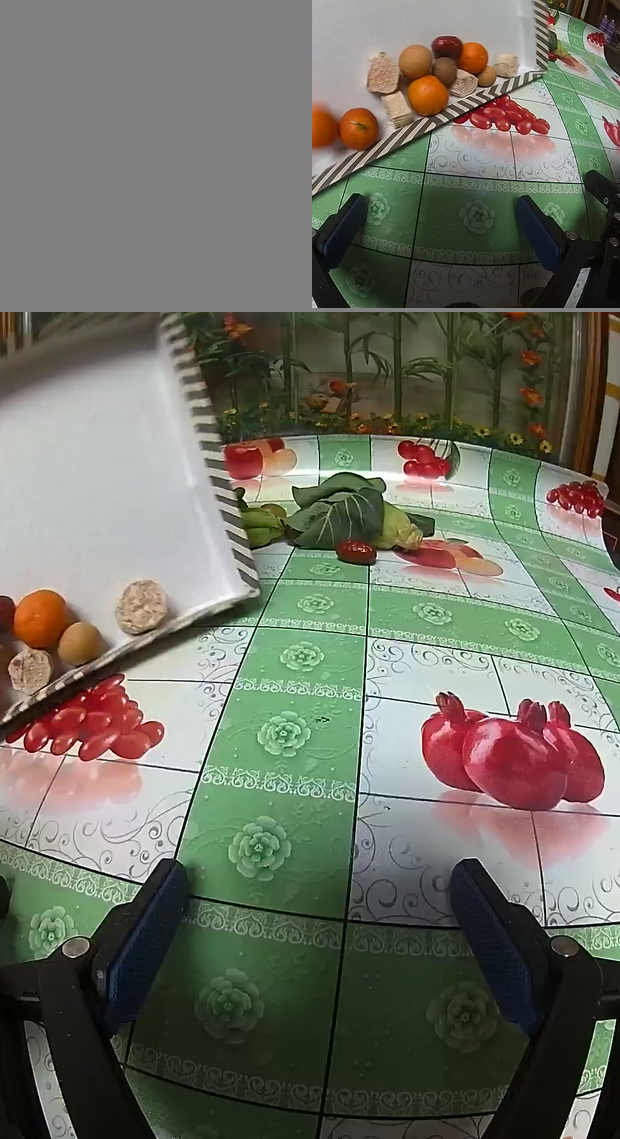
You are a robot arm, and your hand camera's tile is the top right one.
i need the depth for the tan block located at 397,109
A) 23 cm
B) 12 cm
B

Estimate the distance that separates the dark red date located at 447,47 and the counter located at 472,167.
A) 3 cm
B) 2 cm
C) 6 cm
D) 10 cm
D

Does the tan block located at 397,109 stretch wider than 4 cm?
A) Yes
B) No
B

